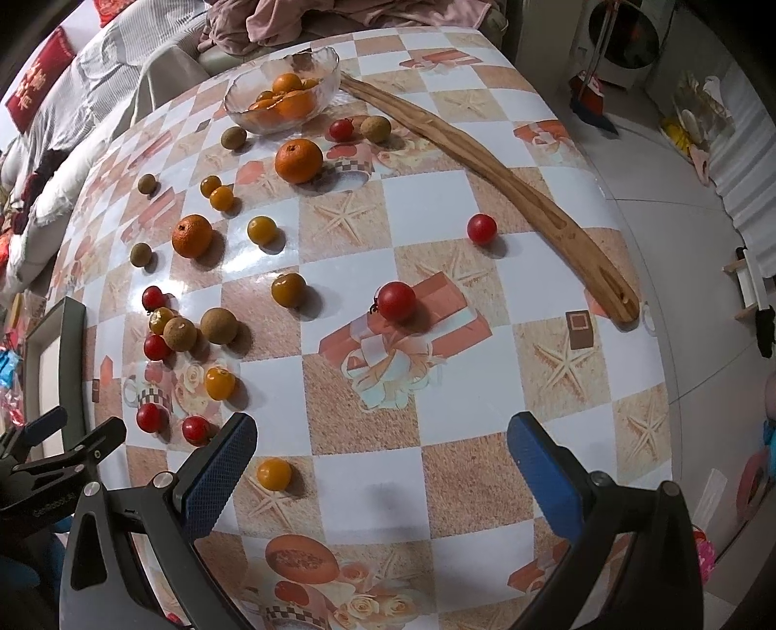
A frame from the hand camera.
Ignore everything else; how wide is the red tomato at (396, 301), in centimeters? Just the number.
2.5
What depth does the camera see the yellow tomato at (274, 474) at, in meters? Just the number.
0.153
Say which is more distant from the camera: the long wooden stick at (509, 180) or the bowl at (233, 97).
bowl
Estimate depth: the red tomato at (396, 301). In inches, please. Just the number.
6.5
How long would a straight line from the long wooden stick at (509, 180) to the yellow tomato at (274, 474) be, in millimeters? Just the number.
253
